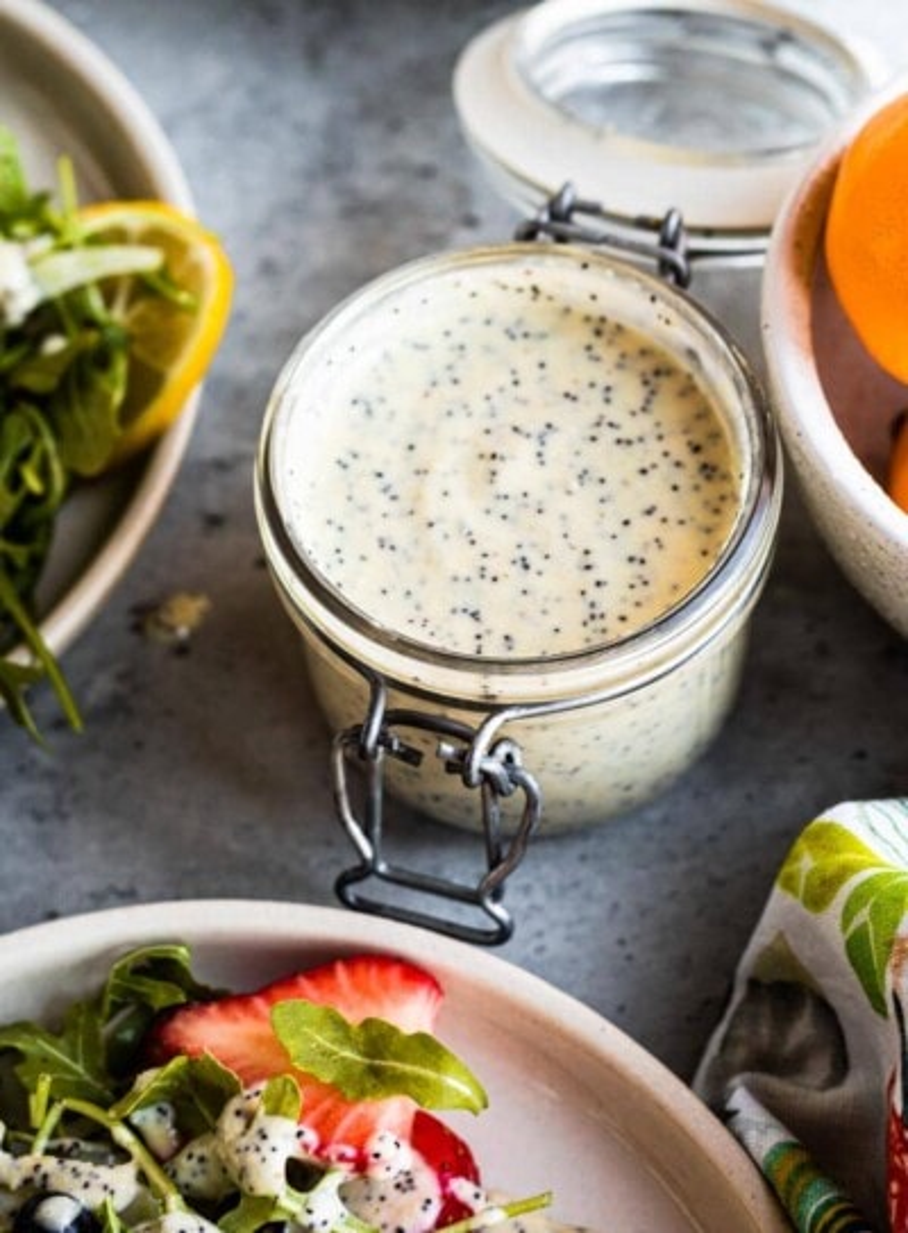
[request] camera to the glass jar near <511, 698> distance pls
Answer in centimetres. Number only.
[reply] 52.5
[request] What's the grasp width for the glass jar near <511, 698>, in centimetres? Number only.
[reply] 8.7
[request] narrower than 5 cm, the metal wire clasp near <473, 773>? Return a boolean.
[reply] True
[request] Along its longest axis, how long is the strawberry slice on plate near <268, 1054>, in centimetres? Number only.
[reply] 4.9
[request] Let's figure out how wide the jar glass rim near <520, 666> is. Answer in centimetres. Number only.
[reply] 9.2
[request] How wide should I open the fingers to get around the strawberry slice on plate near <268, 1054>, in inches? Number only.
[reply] 1.3
